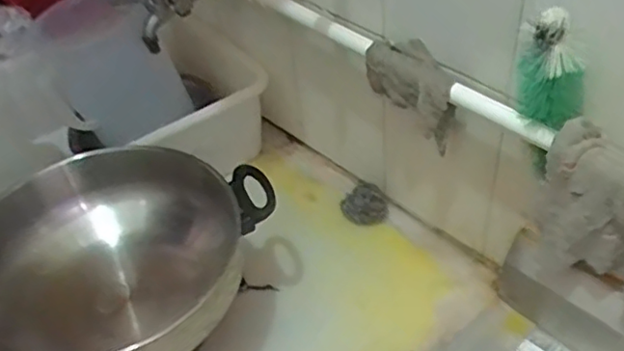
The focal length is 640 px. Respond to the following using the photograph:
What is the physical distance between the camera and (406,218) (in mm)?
1035

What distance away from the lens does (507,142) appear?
2.594 feet

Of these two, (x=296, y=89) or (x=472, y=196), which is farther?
(x=296, y=89)

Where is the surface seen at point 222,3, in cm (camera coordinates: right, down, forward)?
(-14.4, -28.0, 107.6)

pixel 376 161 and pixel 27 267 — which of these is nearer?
pixel 27 267

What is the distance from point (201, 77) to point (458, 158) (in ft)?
1.73

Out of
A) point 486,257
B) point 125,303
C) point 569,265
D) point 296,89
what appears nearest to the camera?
point 569,265

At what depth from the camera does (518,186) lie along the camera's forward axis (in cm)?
83.5

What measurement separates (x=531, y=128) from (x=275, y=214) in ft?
1.62

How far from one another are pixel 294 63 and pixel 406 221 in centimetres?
30.7

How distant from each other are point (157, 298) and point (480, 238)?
481 mm

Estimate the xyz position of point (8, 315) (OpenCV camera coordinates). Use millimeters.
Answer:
(-364, 170, 798)

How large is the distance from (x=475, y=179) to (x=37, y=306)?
59.5 cm

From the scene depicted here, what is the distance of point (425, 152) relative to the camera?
0.90 meters

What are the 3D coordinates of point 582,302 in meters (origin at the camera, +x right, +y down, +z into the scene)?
(0.340, 0.159, 0.777)

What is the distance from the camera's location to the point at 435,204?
0.98 metres

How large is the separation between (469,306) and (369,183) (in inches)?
10.70

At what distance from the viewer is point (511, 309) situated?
90.7 centimetres

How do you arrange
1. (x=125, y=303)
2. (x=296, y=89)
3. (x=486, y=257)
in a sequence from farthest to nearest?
(x=296, y=89) → (x=486, y=257) → (x=125, y=303)

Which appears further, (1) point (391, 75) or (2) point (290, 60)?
(2) point (290, 60)

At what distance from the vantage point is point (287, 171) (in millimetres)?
1150

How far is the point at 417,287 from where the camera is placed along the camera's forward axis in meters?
0.92

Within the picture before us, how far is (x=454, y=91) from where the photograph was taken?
0.76 meters
